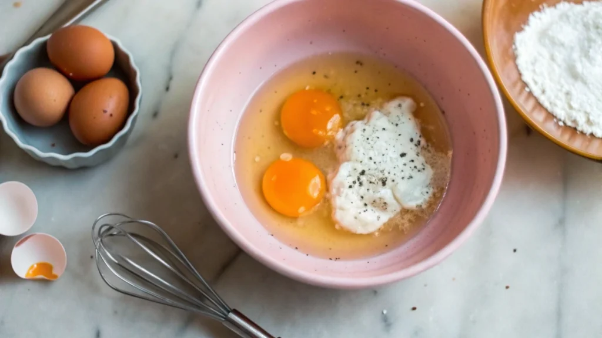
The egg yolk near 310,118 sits 528 mm from the camera.
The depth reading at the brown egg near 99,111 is 487 mm.
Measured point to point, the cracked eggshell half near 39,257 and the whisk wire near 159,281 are 88 mm apart.
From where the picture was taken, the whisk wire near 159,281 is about 496 mm away.
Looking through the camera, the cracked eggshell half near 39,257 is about 497 mm away.
